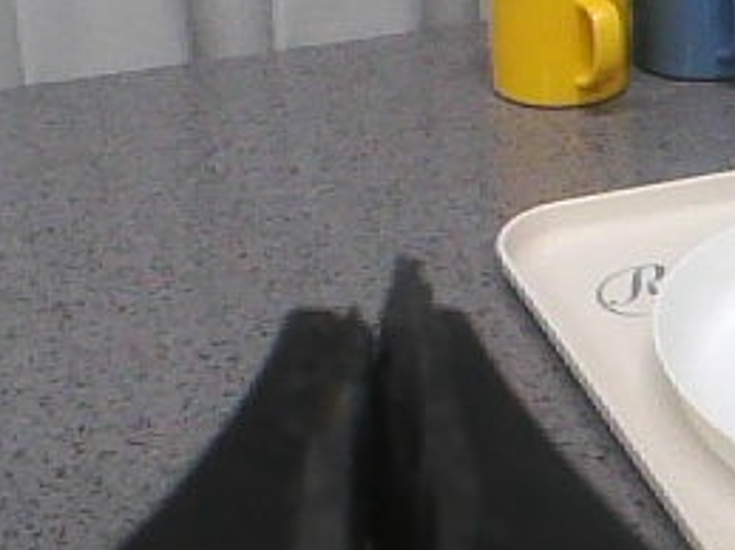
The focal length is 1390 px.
distance from camera to point (x=722, y=421)? Answer: Maybe 424 millimeters.
For this image, determine the depth of point (x=469, y=483). Answer: Its depth is about 89 millimeters.
For this image, determine the depth of point (x=441, y=4). Answer: Looks like 785 millimeters.
what depth is point (x=310, y=460) at Answer: It's roughly 93 millimeters from the lens.
How far away from the viewer does point (x=475, y=273) sit? Answer: About 524 millimeters from the camera.
Estimate the camera's range to point (x=103, y=41). Answer: Depth: 737 millimeters.
Guess how far point (x=509, y=477) is from the lens. Answer: About 91 millimeters.
